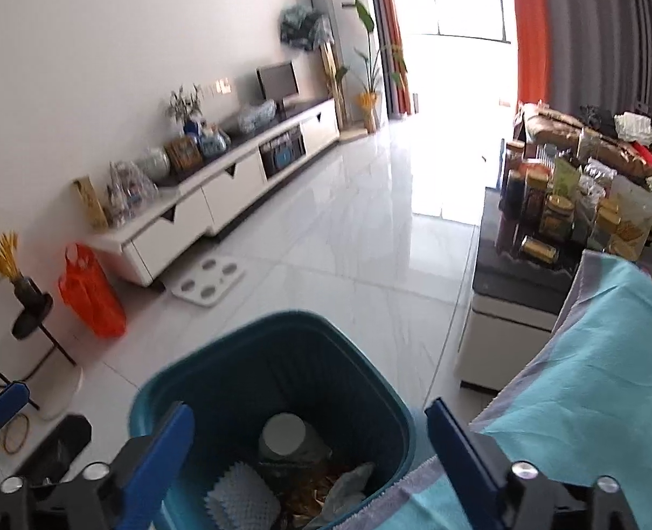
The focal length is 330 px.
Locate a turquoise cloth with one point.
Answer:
(603,376)

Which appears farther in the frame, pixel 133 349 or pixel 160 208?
pixel 160 208

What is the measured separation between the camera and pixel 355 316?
1.207m

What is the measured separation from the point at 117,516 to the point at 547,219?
3.262 ft

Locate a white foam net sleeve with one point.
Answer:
(244, 505)

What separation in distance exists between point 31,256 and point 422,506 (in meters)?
1.679

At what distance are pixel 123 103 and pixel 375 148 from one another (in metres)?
1.923

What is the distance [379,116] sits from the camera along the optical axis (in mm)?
3061

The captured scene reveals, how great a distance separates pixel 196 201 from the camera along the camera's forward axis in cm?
152.9

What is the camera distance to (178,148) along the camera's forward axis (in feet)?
5.138

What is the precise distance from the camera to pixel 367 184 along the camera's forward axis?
208.2 cm

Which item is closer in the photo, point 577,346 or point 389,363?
point 577,346

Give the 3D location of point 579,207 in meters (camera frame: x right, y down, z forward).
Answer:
(0.708, -0.193, 0.721)

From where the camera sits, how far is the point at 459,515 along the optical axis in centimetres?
11.1

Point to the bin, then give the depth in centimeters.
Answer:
(155,392), 24.4 centimeters

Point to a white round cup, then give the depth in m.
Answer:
(283,435), 0.323 m

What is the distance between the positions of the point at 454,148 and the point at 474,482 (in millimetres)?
2878

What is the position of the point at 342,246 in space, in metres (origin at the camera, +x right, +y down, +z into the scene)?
(0.080, -0.087, 1.565)

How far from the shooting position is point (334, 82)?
107.77 inches

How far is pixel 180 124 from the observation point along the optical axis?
5.662 ft

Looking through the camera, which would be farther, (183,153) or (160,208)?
(183,153)
